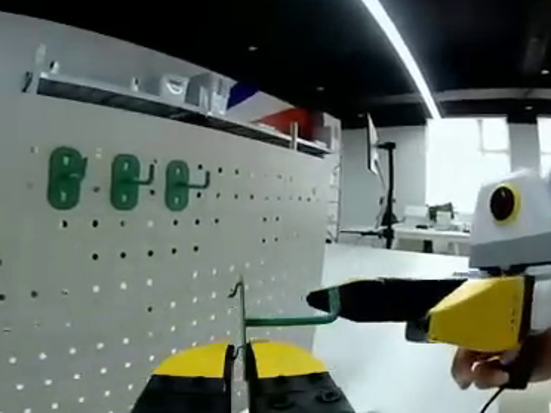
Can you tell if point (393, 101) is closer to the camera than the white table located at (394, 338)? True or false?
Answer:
false
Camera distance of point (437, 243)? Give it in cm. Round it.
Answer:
about 356 centimetres
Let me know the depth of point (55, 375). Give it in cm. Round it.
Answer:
about 17 centimetres
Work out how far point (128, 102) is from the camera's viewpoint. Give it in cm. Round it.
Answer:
about 232 centimetres
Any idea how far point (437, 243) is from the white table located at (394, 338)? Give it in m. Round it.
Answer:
about 3.42 metres
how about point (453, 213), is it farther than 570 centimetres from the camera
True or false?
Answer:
false
